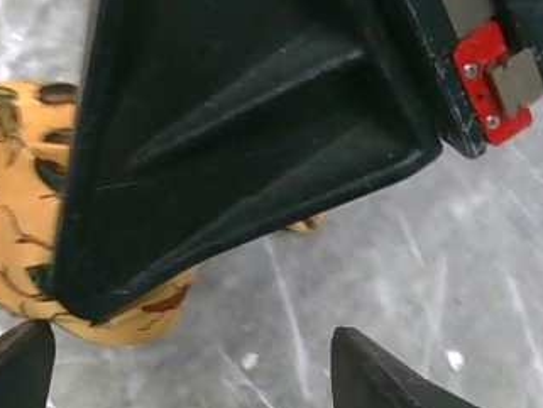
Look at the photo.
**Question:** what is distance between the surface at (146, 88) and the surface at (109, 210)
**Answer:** I get 2.5 centimetres.

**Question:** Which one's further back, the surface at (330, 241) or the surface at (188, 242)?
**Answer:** The surface at (330, 241).

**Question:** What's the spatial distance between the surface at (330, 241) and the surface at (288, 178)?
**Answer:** Estimated: 21.3 centimetres.

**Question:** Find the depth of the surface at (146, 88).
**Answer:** 11.5 centimetres from the camera.

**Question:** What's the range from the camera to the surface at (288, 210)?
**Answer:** 12.7 centimetres.

